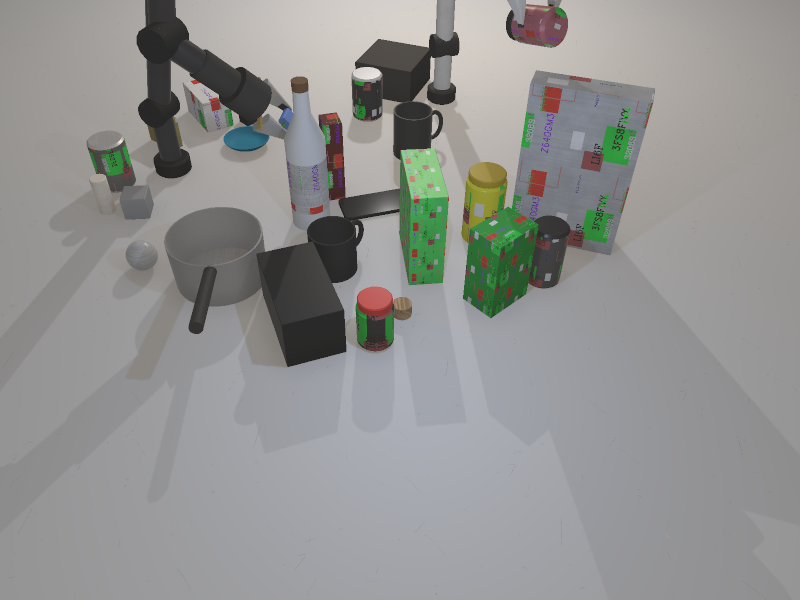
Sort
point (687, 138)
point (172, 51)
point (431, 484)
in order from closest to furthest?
1. point (431, 484)
2. point (172, 51)
3. point (687, 138)

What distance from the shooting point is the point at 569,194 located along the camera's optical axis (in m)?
1.298

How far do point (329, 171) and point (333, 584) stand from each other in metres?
0.831

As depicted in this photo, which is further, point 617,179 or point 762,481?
point 617,179

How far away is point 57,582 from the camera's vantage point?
0.874 m

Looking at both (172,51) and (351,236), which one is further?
(351,236)

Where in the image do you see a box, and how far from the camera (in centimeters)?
(580,154), 123.8 centimeters

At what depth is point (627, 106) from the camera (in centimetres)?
115.5

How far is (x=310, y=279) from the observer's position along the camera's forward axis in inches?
45.19

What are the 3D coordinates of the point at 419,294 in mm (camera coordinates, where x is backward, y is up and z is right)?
(-1269, 10, 35)

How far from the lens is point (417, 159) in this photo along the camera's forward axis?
1.244 meters

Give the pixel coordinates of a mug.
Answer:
[413, 129]

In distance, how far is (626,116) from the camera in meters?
1.166

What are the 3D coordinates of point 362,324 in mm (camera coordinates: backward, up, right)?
(-1125, -39, -60)

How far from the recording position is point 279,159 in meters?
1.594

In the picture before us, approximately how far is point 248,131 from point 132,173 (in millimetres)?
298

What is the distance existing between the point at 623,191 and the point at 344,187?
22.00 inches

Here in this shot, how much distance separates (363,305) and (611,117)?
1.717 feet

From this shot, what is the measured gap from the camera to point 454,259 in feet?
4.404
